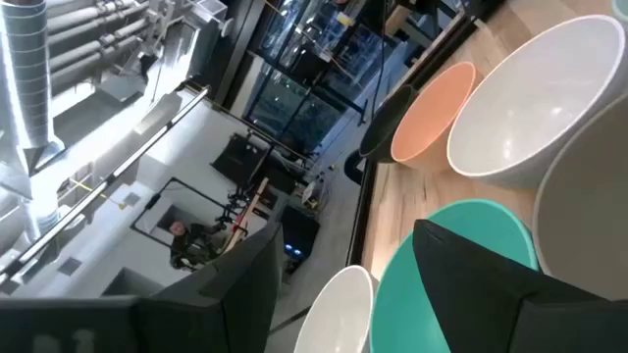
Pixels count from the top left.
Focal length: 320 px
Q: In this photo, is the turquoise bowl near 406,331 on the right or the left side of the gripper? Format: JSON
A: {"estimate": "right"}
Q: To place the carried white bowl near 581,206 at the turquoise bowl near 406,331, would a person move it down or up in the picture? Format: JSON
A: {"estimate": "down"}
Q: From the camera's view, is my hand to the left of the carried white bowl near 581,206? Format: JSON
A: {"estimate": true}
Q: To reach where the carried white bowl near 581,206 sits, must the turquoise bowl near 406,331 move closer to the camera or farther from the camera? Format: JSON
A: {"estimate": "closer"}
